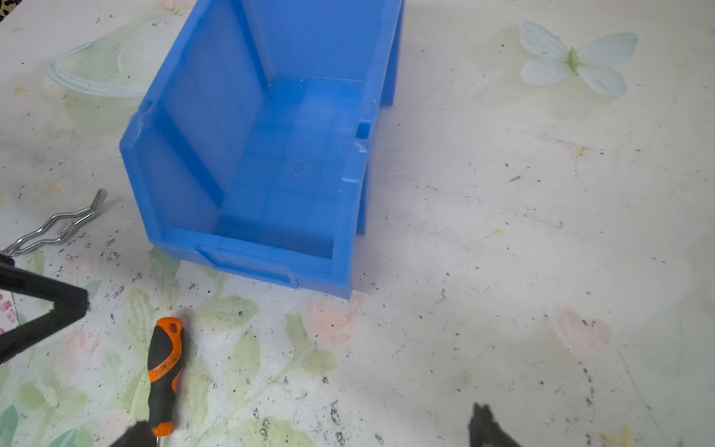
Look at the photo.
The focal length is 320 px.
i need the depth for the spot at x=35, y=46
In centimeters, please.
Around 40.0 cm.
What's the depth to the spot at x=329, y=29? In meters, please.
Around 0.327 m.
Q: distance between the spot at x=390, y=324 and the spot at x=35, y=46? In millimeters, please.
Around 574 mm.
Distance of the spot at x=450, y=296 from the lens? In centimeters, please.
Around 24.6 cm.
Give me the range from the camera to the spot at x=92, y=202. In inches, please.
Around 11.6 in.
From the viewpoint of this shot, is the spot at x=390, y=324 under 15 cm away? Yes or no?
No.
